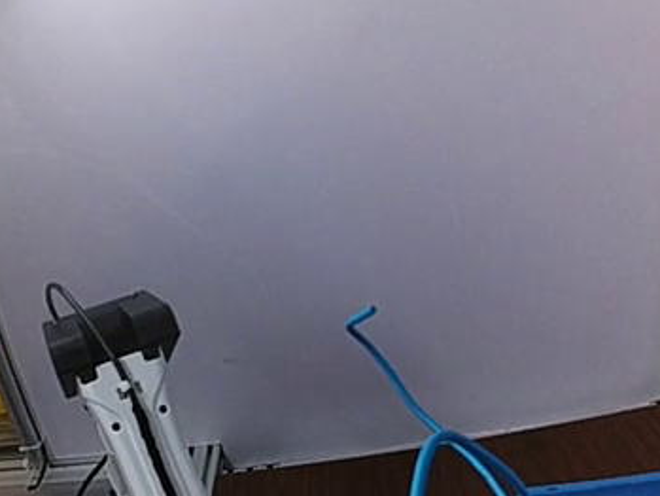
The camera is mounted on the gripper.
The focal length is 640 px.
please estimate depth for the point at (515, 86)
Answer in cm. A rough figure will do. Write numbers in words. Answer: seventy-seven centimetres
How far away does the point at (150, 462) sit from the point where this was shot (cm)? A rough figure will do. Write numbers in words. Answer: thirty-nine centimetres
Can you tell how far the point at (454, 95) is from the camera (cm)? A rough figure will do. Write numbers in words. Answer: seventy-seven centimetres
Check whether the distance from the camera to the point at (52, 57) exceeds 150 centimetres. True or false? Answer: false
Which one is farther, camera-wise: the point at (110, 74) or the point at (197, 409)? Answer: the point at (197, 409)
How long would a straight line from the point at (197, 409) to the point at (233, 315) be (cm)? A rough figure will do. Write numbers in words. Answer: sixteen centimetres
